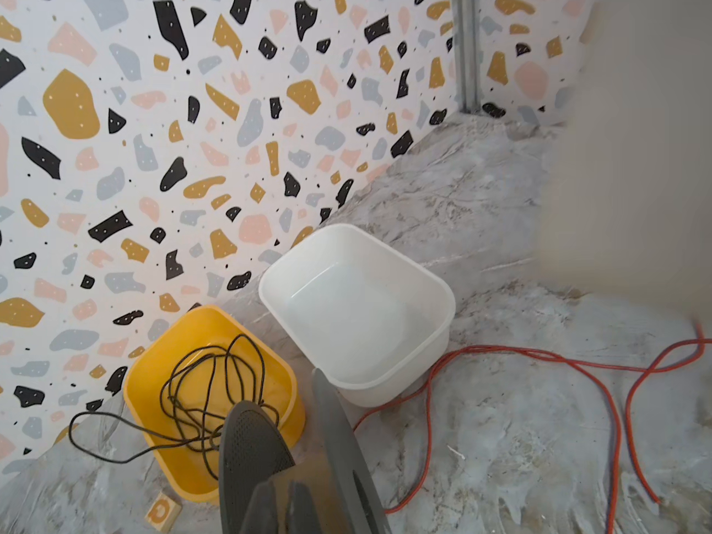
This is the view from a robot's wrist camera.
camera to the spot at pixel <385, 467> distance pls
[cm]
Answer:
36.8 cm
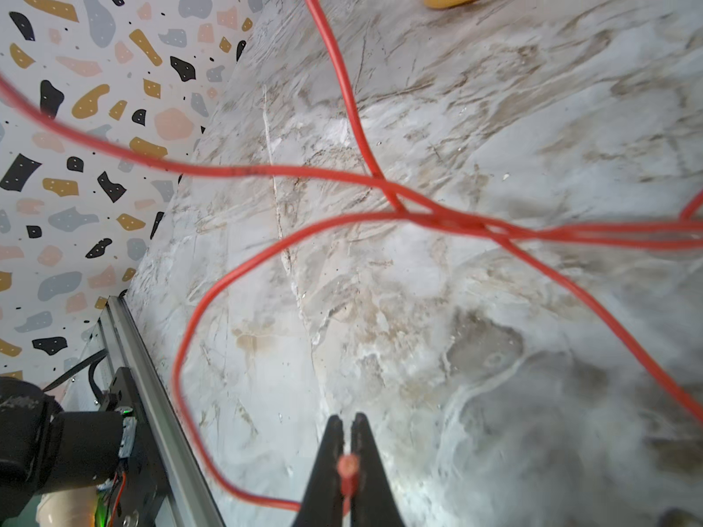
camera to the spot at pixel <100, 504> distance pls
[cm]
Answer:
29.8 cm
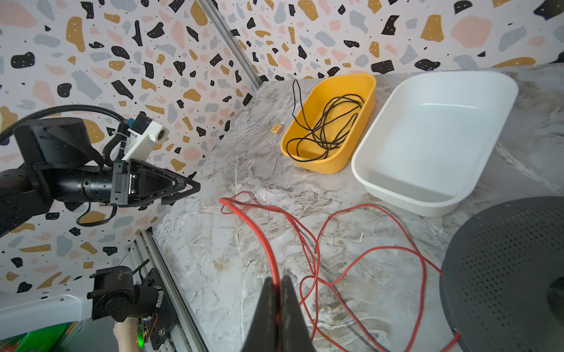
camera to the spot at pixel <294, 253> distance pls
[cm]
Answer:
39.0 cm
